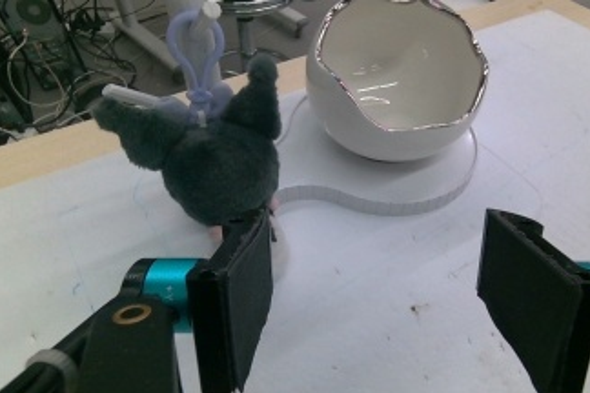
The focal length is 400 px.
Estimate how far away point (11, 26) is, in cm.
116.5
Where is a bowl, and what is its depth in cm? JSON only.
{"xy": [399, 77], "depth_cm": 34.4}
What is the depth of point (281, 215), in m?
0.297
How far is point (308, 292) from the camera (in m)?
0.260
